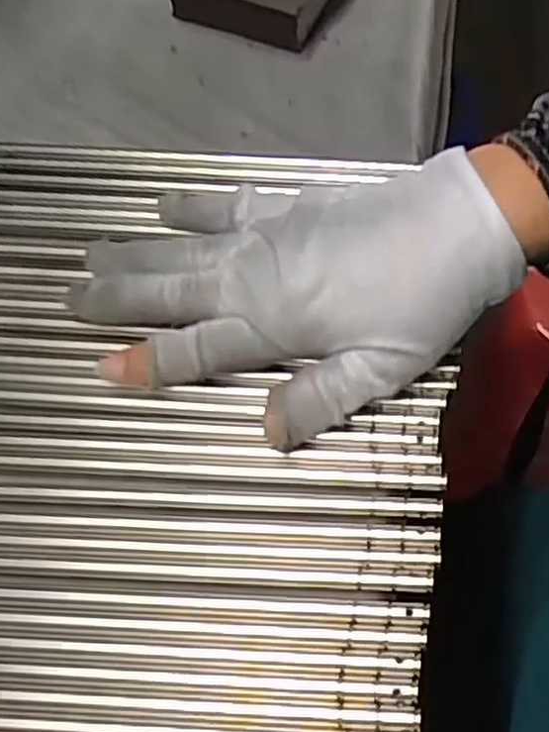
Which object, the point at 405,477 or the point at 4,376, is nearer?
the point at 405,477

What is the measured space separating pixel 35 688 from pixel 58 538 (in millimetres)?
50

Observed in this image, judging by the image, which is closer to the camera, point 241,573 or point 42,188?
point 241,573

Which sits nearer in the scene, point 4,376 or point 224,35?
point 4,376

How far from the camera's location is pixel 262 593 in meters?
0.248

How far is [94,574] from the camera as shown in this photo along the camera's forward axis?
26.2 centimetres

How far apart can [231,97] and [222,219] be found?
95mm

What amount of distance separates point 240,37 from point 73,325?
193 millimetres

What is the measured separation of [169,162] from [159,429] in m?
0.140

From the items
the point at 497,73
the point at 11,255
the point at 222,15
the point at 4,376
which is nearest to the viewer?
the point at 4,376

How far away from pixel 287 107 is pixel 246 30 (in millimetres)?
58

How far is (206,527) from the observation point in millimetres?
264

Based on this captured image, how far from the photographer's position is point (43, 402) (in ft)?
0.997

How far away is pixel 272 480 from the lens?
26.9 cm

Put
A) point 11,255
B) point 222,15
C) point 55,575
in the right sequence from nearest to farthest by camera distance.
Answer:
point 55,575 → point 11,255 → point 222,15

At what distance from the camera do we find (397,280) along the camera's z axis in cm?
26.0

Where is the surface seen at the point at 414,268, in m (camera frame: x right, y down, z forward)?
(0.051, -0.034, 0.258)

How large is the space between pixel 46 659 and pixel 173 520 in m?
0.058

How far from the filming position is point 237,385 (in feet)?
0.959

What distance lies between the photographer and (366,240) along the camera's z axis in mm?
271

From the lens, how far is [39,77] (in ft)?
1.357

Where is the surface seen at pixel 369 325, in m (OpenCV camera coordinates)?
(0.035, -0.014, 0.261)

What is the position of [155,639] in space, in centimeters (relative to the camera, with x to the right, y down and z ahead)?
(-3.7, 9.0, 24.6)
